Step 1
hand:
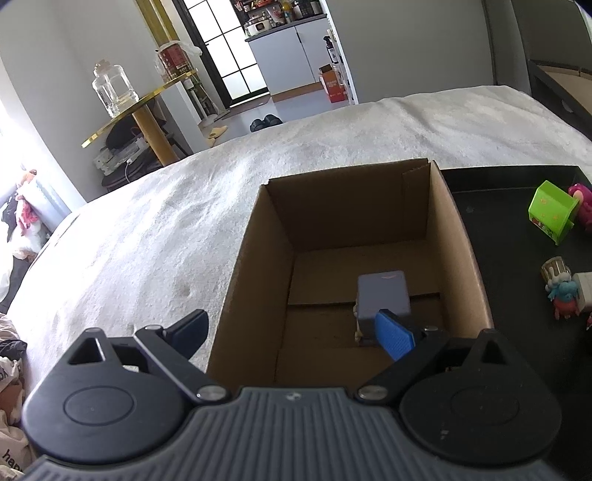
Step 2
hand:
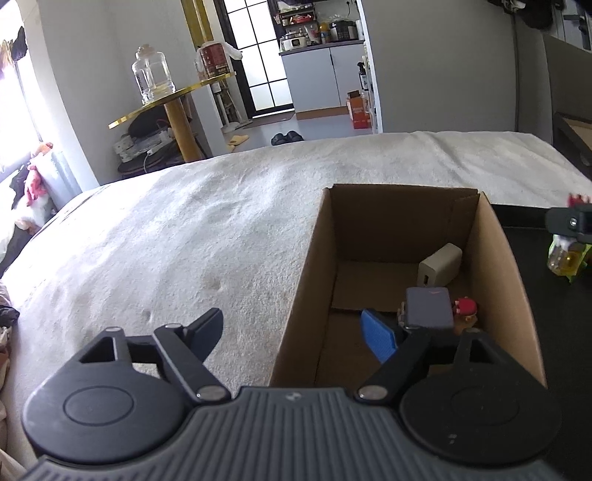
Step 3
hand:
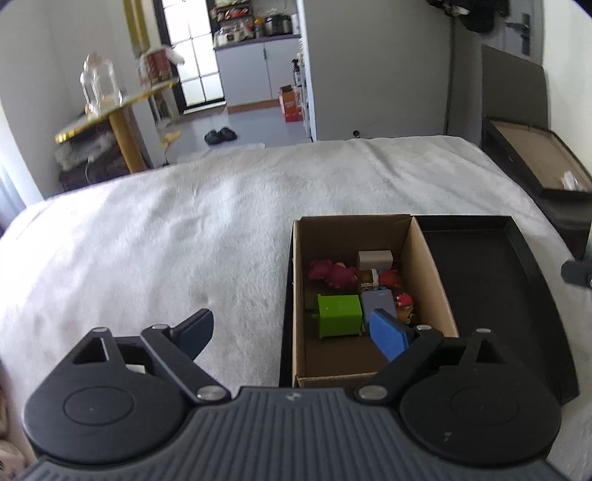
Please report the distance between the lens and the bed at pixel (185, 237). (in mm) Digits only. 471
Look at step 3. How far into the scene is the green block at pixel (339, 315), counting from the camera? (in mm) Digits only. 268
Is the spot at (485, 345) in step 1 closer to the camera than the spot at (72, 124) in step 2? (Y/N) Y
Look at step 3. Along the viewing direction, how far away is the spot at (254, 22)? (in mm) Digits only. 2003
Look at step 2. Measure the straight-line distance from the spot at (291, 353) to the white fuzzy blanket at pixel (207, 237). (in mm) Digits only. 301
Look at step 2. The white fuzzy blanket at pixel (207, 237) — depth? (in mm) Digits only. 399
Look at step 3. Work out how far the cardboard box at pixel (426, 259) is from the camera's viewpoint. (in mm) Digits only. 266
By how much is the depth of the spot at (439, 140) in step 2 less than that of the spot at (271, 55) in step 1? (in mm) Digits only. 1540
